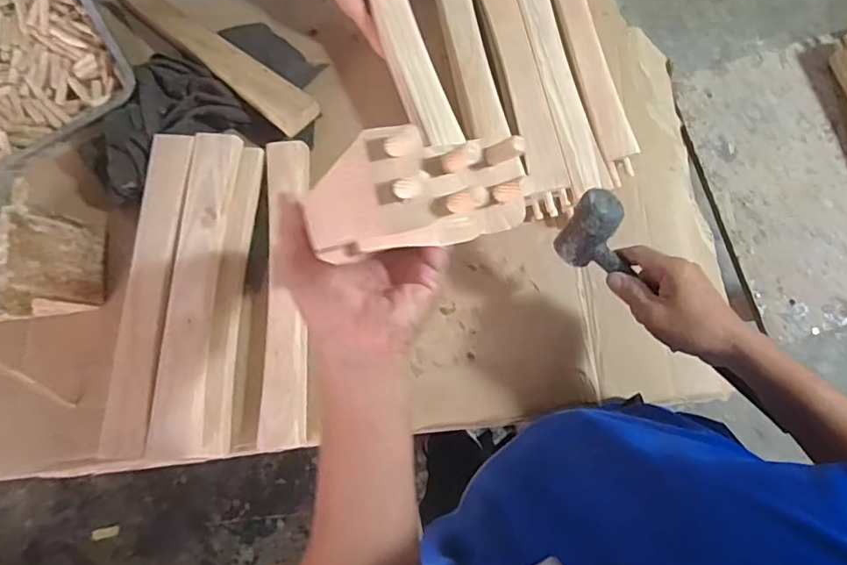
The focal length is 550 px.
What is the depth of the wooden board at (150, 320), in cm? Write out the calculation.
Endpoints: (172, 135), (117, 463)
Physical span ~ 38.4 cm
Apparent span = sqrt((172 - 117)**2 + (463 - 135)**2) = 333 px
Distance from the camera = focal length * physical span / apparent span = 550 * 38.4 / 333 = 63.4 cm
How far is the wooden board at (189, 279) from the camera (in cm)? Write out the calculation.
Endpoints: (217, 134), (171, 462)
Physical span ~ 38.7 cm
Apparent span = sqrt((217 - 171)**2 + (462 - 134)**2) = 331 px
Distance from the camera = focal length * physical span / apparent span = 550 * 38.7 / 331 = 64.3 cm
